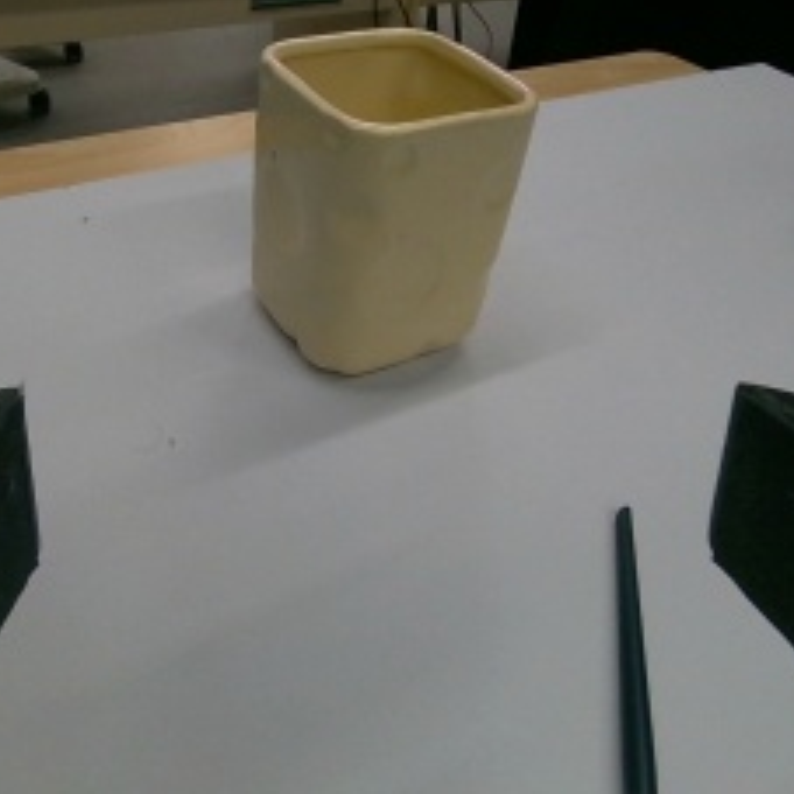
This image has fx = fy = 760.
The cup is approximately ten centimetres in width.
